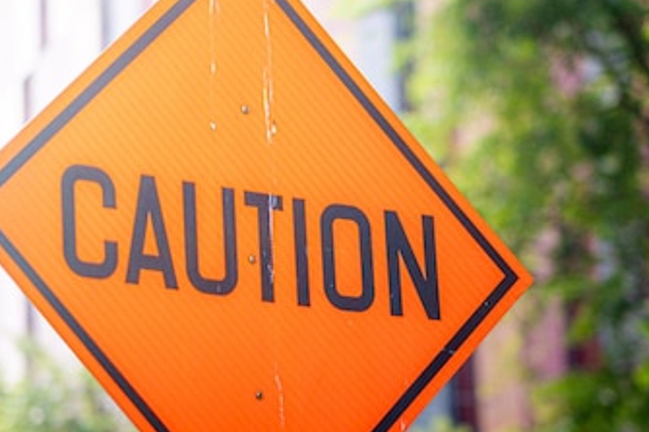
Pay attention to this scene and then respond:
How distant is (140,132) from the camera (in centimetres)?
378

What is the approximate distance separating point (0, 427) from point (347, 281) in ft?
43.8

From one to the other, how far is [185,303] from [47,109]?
0.52m

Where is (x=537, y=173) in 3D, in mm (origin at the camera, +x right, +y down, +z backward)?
(1726, -346, -13309)

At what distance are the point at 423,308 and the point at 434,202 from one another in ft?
0.98

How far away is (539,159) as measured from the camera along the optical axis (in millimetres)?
13451

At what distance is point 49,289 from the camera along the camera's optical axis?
352cm

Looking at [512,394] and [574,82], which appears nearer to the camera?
[574,82]

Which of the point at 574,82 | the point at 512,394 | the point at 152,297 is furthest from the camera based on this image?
the point at 512,394

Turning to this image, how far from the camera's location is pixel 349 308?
153 inches

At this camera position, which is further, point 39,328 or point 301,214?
point 39,328

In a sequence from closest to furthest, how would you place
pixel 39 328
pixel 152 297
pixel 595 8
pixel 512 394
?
1. pixel 152 297
2. pixel 595 8
3. pixel 512 394
4. pixel 39 328

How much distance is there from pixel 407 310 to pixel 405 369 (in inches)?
5.8

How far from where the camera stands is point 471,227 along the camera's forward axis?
4.21m

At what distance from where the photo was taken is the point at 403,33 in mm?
19988

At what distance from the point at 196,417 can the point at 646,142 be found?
403 inches

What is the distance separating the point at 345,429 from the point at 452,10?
990cm

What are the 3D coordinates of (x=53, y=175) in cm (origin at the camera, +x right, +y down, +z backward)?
(-59, -9, -363)

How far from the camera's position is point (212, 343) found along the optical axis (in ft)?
12.0

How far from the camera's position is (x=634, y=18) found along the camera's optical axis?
1313cm

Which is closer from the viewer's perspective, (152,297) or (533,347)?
(152,297)

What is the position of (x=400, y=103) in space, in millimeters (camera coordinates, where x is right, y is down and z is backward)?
(892, -1326, -19469)

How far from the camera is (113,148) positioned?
3741 millimetres
